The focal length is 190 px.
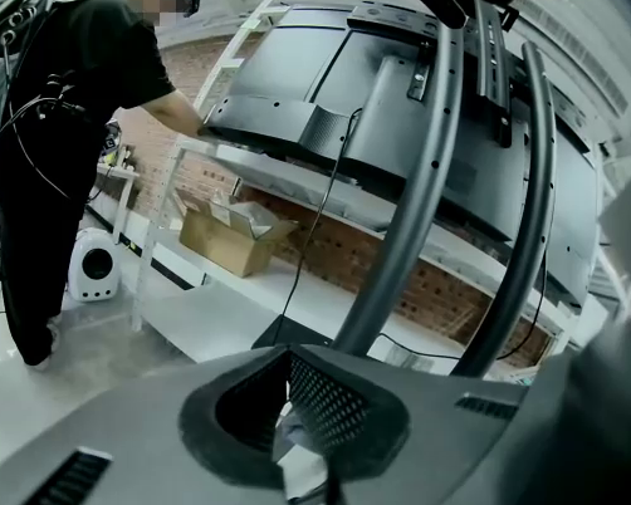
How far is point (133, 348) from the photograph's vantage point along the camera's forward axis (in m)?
0.624

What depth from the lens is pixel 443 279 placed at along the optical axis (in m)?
1.193

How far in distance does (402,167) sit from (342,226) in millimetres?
928

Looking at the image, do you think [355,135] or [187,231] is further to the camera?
[187,231]

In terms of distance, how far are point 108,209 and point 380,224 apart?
2.784m

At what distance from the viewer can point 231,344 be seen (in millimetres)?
857

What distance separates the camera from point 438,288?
3.944ft

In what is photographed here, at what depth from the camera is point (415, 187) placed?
0.739 ft

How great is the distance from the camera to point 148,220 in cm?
139.9

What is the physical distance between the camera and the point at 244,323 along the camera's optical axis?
3.500ft

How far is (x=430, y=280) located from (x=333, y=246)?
69.1cm

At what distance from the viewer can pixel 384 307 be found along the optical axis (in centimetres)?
23.4

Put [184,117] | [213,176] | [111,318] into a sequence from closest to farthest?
[184,117], [111,318], [213,176]

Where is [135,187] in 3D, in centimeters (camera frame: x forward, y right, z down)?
(141.1, -187.8, -70.7)

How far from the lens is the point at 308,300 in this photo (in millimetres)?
783

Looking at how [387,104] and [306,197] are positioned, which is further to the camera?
[306,197]

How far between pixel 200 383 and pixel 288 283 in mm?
796

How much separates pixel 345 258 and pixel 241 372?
1198 mm

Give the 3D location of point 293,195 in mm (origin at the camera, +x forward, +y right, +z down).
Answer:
(1074, -123, -334)

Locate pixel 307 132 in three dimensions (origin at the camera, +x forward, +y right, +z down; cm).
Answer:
(33.1, -1.0, -23.1)

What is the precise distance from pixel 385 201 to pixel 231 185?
115.4 centimetres

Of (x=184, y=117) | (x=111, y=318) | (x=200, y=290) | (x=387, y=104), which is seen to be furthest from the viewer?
(x=200, y=290)

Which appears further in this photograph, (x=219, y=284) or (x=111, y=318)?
(x=219, y=284)
